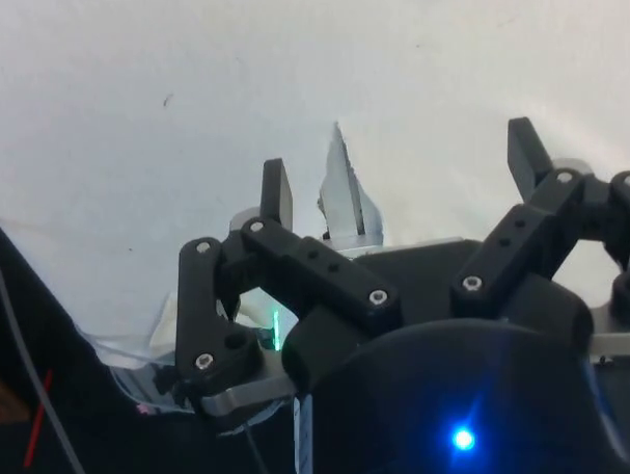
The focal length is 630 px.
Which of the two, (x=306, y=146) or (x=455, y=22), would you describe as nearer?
(x=455, y=22)

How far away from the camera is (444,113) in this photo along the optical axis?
59.1 centimetres

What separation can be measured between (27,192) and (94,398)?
530mm

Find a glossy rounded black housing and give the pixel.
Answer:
(471, 398)

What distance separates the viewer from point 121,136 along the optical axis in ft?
1.97

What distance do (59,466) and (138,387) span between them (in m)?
0.22

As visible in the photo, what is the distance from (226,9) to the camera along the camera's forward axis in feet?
1.68

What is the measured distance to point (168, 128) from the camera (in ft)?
1.95

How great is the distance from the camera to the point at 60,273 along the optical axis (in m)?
0.74

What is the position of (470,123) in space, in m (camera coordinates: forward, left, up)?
(0.600, -0.147, 0.108)

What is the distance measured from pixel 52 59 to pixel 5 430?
757 mm

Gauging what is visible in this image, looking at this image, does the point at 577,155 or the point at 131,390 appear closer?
the point at 577,155

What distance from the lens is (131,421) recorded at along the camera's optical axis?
3.396 feet

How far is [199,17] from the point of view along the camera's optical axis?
1.692ft

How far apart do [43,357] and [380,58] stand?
85.2cm

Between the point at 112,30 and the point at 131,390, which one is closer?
the point at 112,30

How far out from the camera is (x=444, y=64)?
55.4 cm

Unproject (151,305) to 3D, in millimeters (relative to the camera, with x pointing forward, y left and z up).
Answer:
(794, 206, -85)
